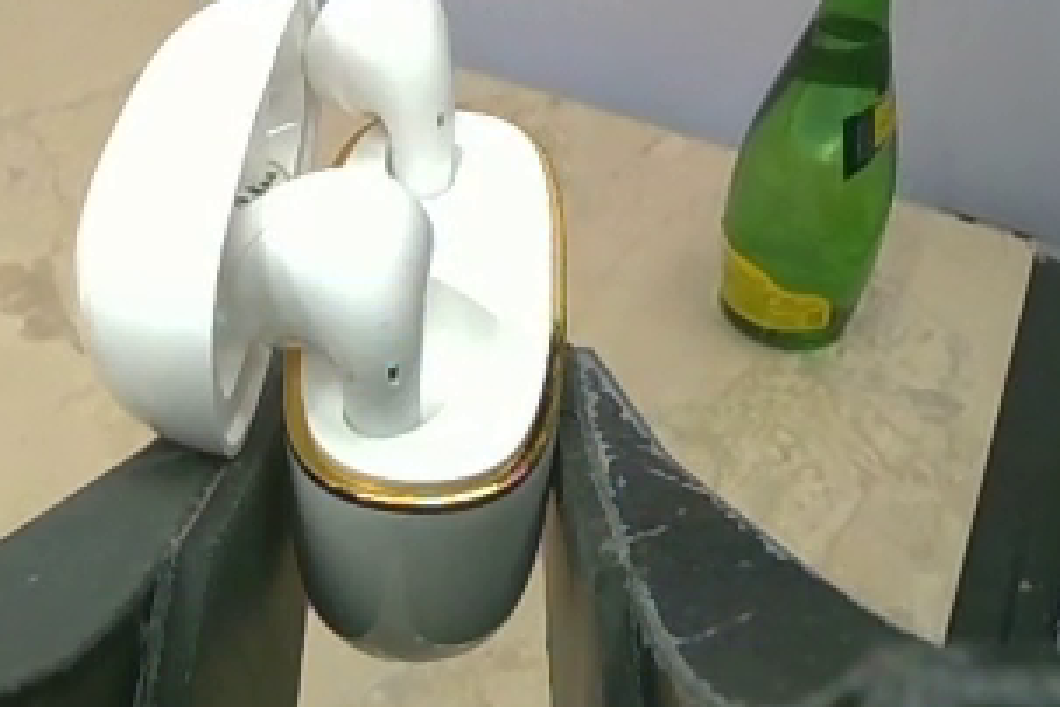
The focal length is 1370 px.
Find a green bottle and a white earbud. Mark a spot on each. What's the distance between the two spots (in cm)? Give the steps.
Green bottle: pixel (813, 176), depth ≈ 55.2 cm
White earbud: pixel (330, 250), depth ≈ 10.2 cm
Difference in the image plane ≈ 13.8 cm
Depth difference = 55.2 - 10.2 = 45.0 cm
Distance = sqrt(difference in the image plane^2 + depth difference^2) = sqrt(13.8^2 + 45.0^2) = 47.1 cm
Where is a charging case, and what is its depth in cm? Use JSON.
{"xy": [425, 519], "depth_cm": 10.3}
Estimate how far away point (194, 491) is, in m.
0.098
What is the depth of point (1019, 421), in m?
0.576
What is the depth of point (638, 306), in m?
0.618
